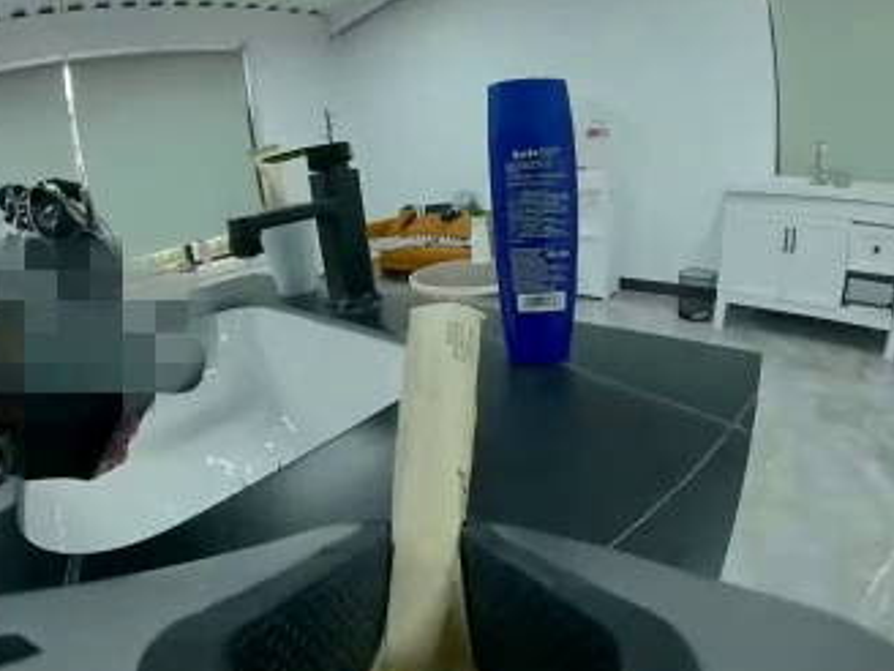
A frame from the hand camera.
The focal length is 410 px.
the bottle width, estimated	5.3 centimeters
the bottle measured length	18.3 centimeters
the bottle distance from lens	25.4 centimeters
